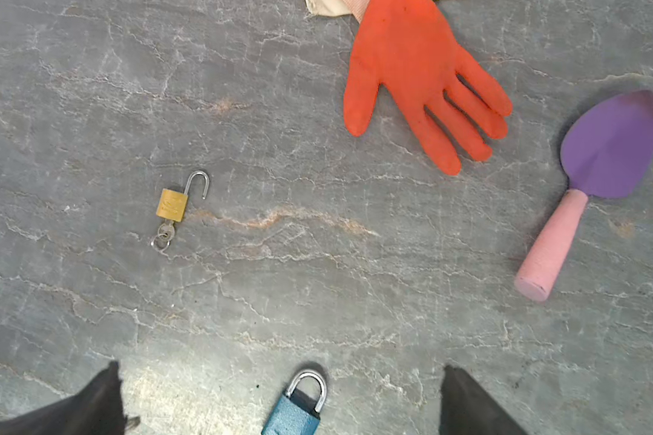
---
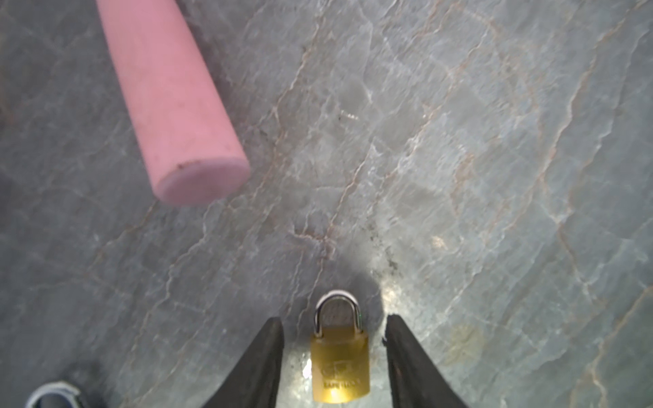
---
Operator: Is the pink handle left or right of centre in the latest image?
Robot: left
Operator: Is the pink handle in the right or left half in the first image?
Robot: right
